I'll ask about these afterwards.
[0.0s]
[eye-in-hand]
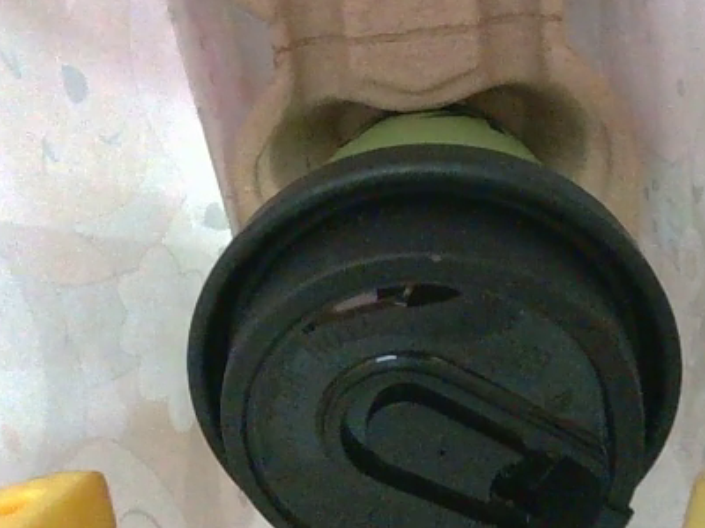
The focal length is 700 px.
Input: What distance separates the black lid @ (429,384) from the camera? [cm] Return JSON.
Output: {"estimate_cm": 10.7}
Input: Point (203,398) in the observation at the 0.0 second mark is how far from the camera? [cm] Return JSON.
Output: {"estimate_cm": 12.5}
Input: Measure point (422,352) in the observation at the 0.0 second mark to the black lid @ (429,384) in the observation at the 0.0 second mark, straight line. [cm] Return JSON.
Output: {"estimate_cm": 0.5}
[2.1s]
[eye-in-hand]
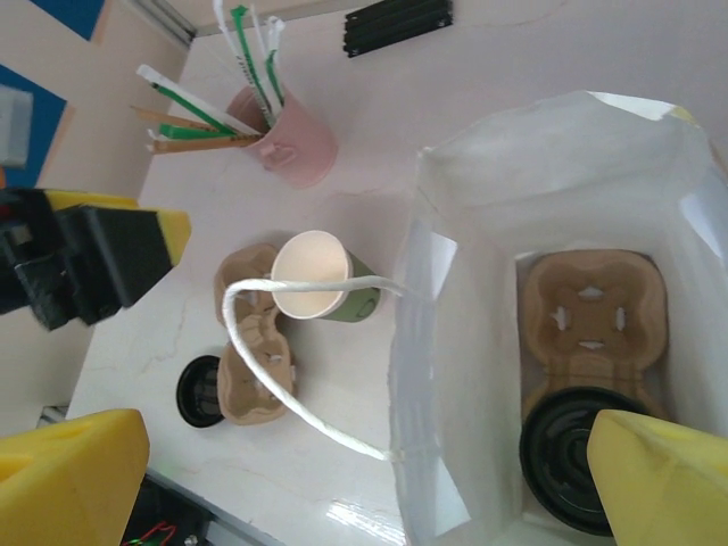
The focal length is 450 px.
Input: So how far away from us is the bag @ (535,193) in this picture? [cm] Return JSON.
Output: {"estimate_cm": 26.1}
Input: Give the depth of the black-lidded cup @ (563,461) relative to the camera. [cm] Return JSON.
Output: {"estimate_cm": 28.0}
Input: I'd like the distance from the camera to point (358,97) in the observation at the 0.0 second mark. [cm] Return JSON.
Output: {"estimate_cm": 17.3}
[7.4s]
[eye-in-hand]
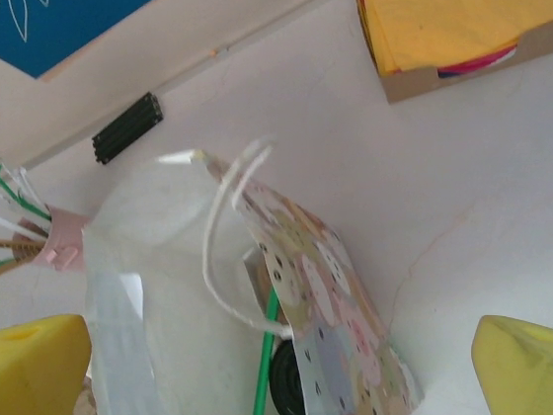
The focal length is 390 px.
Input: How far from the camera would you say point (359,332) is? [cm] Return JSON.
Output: {"estimate_cm": 28.9}
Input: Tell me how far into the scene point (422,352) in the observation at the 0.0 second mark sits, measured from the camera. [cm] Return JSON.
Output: {"estimate_cm": 10.7}
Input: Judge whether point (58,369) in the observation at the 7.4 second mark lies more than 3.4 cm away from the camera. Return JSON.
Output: {"estimate": true}
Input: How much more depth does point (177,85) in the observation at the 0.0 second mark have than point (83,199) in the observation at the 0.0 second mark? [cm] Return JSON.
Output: {"estimate_cm": 2.8}
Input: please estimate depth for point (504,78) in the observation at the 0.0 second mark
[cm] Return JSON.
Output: {"estimate_cm": 16.7}
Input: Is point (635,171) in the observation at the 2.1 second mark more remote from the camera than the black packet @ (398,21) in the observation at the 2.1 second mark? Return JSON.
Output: {"estimate": false}
